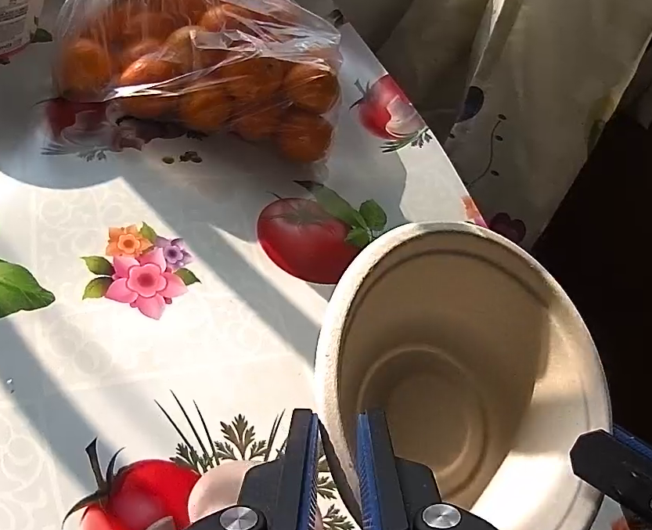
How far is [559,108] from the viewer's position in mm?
436

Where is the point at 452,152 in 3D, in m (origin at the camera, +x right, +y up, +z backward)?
(0.133, 0.121, -0.488)

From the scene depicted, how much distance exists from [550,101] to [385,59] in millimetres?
292

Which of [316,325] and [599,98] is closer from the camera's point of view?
[316,325]

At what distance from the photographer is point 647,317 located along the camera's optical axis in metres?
0.76

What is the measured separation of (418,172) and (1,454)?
1.059 feet

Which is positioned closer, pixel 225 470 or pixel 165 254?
pixel 225 470

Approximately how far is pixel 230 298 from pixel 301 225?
0.07 metres

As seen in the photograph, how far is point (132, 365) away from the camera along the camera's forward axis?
0.20m

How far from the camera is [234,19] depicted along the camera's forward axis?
0.29 metres

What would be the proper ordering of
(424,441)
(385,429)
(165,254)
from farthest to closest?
(165,254)
(424,441)
(385,429)

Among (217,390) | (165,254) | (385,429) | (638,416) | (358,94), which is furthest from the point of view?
(638,416)

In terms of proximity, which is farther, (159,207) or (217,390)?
(159,207)

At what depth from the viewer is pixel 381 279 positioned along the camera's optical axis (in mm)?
164

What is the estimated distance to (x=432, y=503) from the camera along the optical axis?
0.08 meters

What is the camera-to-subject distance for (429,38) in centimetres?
59.7

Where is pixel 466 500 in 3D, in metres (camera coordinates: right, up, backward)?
(0.057, -0.094, -0.171)

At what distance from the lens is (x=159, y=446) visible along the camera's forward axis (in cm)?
18.1

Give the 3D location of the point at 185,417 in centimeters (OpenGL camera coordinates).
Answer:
(-6.1, -6.5, -19.3)

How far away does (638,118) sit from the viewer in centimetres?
73.9

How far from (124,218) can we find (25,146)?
0.282 ft

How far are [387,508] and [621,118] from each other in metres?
0.95

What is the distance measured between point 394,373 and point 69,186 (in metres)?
0.20
